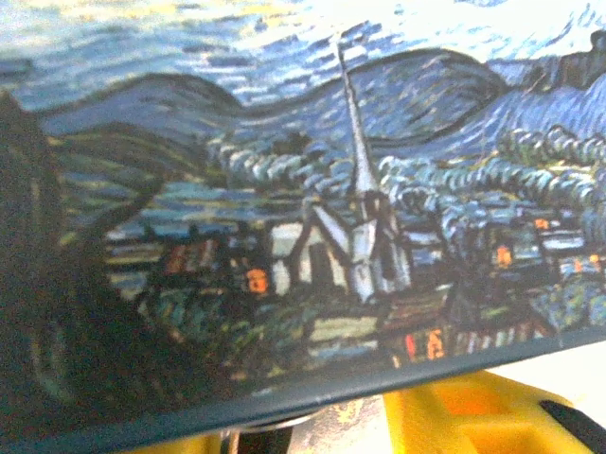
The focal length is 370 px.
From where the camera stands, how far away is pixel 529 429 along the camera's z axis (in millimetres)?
57

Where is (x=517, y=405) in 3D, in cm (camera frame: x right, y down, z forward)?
(3.6, 3.0, 6.2)

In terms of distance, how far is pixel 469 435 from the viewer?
0.056m

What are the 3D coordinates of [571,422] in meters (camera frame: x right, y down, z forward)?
(0.041, 0.031, 0.058)

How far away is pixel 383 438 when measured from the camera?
119mm

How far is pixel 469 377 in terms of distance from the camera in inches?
2.83

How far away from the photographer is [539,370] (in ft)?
0.475

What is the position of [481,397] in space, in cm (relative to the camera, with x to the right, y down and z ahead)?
(3.3, 3.3, 7.0)

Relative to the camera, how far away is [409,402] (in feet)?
0.231

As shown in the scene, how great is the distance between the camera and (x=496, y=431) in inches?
2.28

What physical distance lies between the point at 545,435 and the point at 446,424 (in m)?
0.014

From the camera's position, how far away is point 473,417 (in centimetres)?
5.9

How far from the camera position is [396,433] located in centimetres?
8.2
